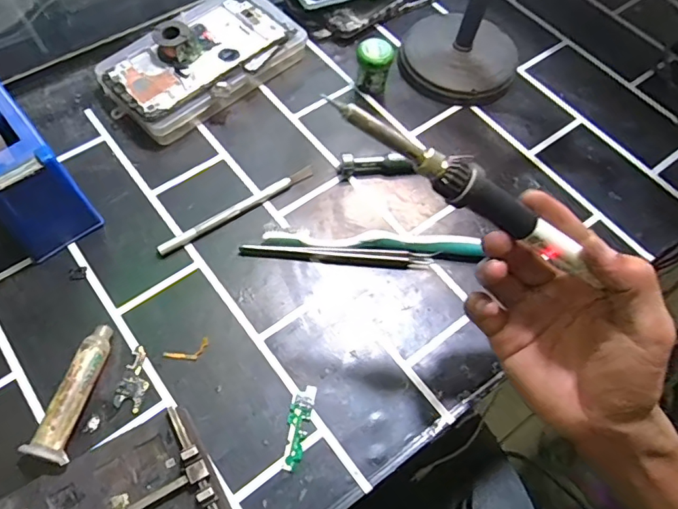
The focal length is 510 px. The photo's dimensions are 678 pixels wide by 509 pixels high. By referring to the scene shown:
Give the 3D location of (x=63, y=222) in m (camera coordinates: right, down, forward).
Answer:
(-0.194, -0.022, 0.343)

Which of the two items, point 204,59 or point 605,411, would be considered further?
point 204,59

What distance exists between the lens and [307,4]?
48.1cm

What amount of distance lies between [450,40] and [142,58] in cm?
27.7

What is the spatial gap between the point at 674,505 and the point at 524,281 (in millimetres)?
154

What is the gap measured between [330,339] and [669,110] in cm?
38.6

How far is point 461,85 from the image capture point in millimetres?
467

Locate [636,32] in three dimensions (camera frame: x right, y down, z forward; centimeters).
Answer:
(29.4, -22.1, 54.3)

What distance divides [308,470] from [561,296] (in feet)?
0.604

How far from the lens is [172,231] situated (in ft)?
1.263

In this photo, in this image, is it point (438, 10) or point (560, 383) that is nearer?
point (560, 383)

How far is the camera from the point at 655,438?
29.1 centimetres

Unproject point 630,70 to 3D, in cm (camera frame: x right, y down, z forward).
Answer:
(29.8, -18.9, 55.9)

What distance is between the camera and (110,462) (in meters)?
0.295

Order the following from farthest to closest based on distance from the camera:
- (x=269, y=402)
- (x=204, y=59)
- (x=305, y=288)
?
(x=204, y=59)
(x=305, y=288)
(x=269, y=402)

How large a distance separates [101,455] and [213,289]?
0.130 meters

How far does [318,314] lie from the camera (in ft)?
1.188

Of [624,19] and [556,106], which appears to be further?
[624,19]

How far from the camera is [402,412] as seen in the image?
1.099 feet

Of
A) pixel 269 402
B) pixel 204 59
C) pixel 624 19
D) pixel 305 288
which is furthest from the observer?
pixel 624 19

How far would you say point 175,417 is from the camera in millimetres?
305

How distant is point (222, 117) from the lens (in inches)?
17.57

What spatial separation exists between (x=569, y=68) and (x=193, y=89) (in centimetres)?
35.7
